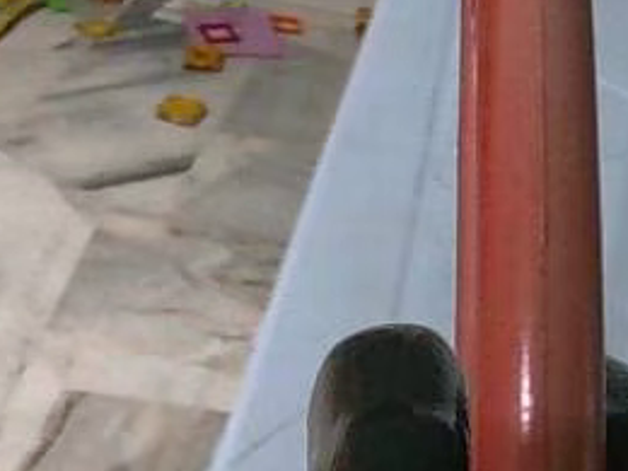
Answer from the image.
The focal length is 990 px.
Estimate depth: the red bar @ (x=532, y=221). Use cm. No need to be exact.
7
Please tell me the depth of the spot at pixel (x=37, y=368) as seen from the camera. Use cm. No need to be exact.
119
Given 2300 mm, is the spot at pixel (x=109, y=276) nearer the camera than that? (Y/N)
Y.
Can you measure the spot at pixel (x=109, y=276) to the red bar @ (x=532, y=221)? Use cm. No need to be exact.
131
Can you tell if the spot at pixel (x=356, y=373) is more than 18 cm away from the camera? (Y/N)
N.
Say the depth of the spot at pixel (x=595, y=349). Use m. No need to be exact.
0.07
